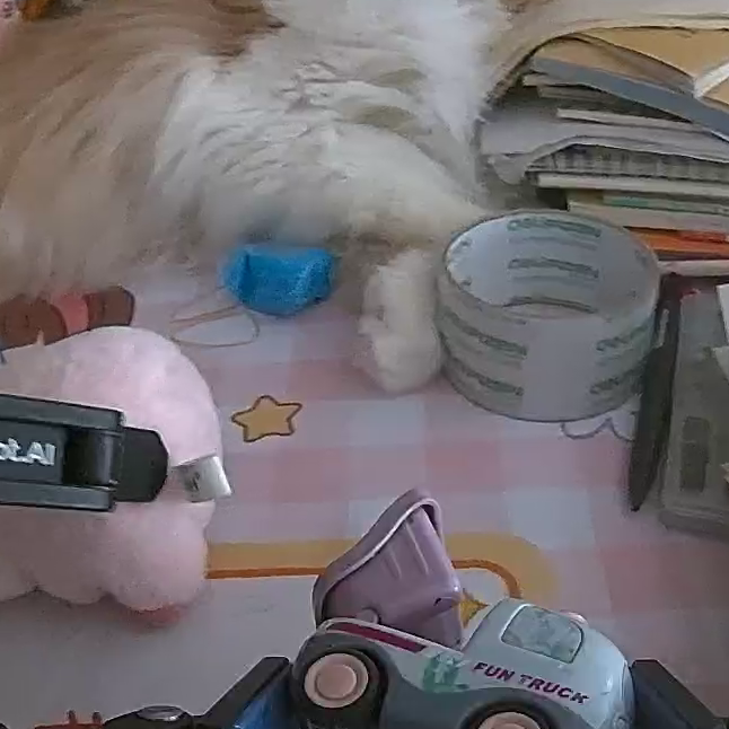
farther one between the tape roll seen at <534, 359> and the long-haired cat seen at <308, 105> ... long-haired cat
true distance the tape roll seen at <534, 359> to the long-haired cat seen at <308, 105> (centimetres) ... 17
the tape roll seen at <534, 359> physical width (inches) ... 3
